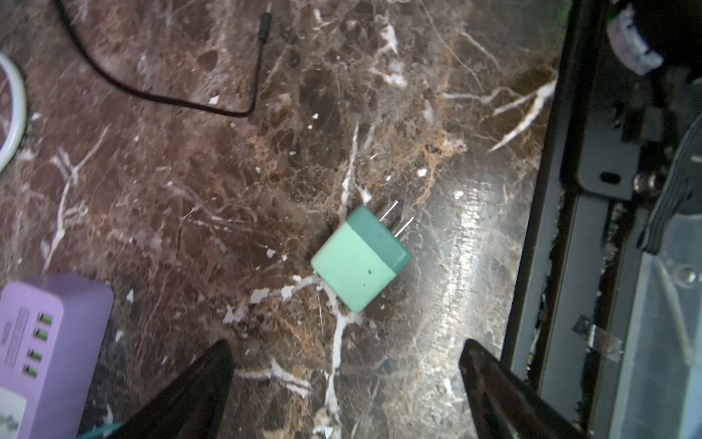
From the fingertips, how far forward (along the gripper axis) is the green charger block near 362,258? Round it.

approximately 0.05 metres

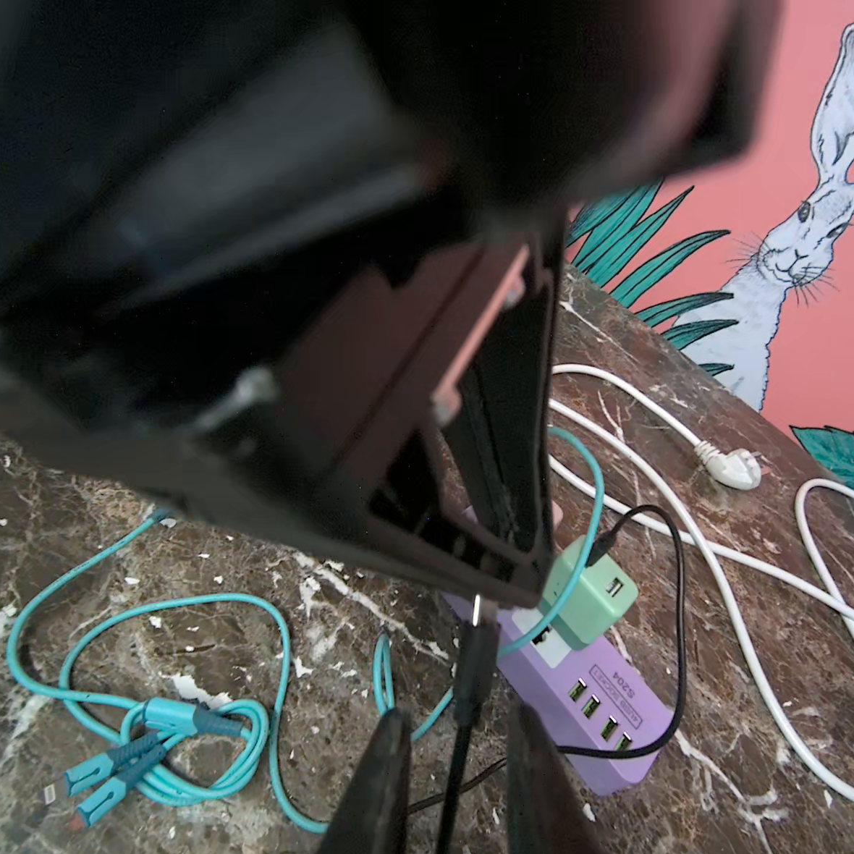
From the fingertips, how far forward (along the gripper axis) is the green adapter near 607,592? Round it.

approximately 0.13 metres

